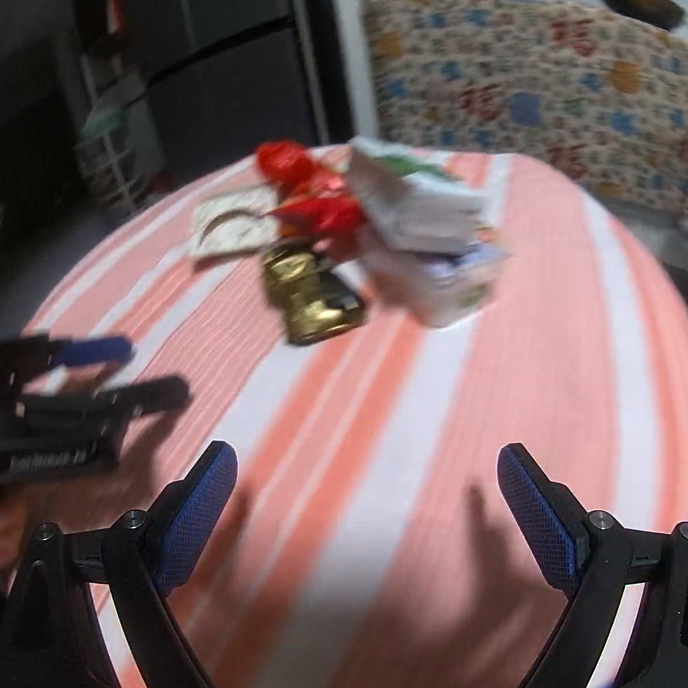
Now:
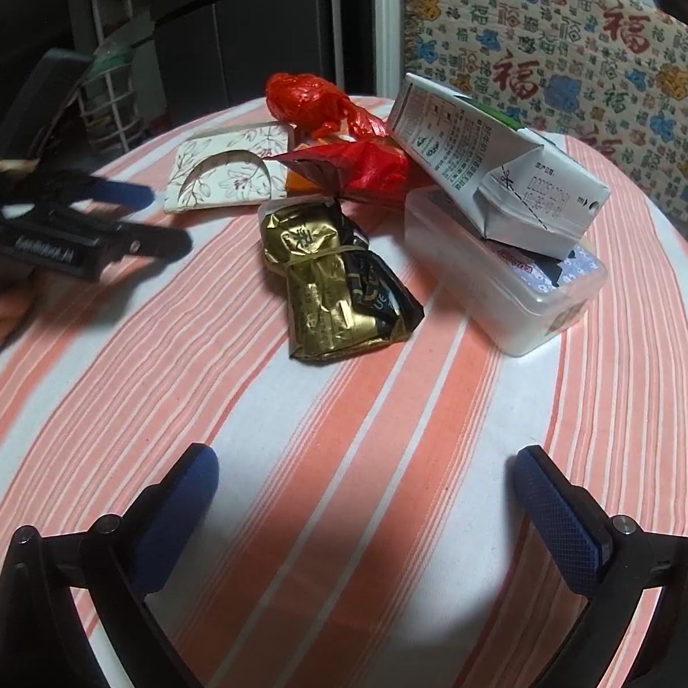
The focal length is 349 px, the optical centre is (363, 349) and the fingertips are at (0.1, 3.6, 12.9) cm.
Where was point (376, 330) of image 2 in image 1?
[340, 318]
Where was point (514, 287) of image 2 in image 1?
[428, 279]
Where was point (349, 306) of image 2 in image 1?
[322, 305]
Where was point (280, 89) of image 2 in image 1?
[265, 158]
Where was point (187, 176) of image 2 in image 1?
[204, 230]
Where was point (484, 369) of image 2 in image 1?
[416, 339]
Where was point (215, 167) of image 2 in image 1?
[224, 221]
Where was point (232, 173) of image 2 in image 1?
[238, 225]
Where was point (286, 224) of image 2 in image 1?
[278, 258]
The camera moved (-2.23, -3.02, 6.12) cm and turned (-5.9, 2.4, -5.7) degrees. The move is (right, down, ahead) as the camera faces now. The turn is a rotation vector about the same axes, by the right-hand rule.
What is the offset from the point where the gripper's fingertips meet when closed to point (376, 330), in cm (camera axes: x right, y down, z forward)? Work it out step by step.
In image 1: (340, 318)
Lens distortion: small
Without the rotation = (340, 318) rotated by (5.9, -2.4, 5.7) degrees = (330, 278)
Parallax in y = 278 - 330 = -52 px
Pixels from centre = 278 - 349 = -71 px
Depth = (focal length * move down - pixels from centre * move ahead) / parallax = (349 * (-3.02) - (-71) * 6.12) / (-52) = (-1053.98 - (-434.52)) / (-52) = -619.46 / (-52) = 11.9 cm
Right of the camera = (x - centre x) * depth / focal length = (376 - 363) * 11.9 / 349 = 0.4 cm
Down from the camera = (y - centre y) * depth / focal length = (330 - 349) * 11.9 / 349 = -0.6 cm
From the fingertips = (right, down, depth) - fingertips = (0.4, -0.6, 11.9) - (0.1, 3.6, 12.9) = (0.3, -4.2, -1.0) cm
Between the fingers? no
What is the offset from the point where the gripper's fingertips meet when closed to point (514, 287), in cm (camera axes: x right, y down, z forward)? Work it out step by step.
In image 1: (428, 279)
Lens distortion: too large to triangulate
Depth ≈ 11.2 cm
Right of the camera ≈ 5.2 cm
Down from the camera ≈ -2.1 cm
From the fingertips = (right, down, depth) - fingertips = (5.2, -2.1, 11.2) - (0.1, 3.6, 12.9) = (5.1, -5.7, -1.7) cm
Between the fingers? no
